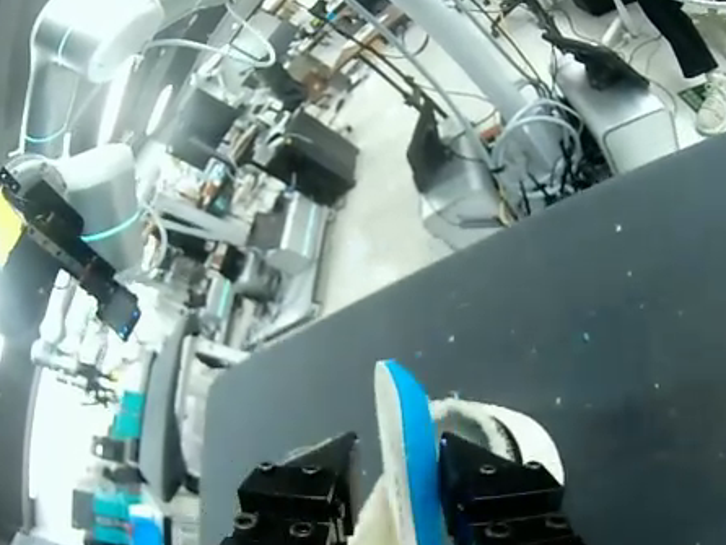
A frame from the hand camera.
Point (x=178, y=466) is at a depth of 91.5 centimeters.
The photo places point (x=647, y=365) at a depth of 11.5 centimeters.
In terms of distance to the camera, between point (x=521, y=88) and point (x=358, y=215) the larger belongs to point (x=358, y=215).
From the viewpoint of this photo, point (x=295, y=420) is 32.2 centimeters away.
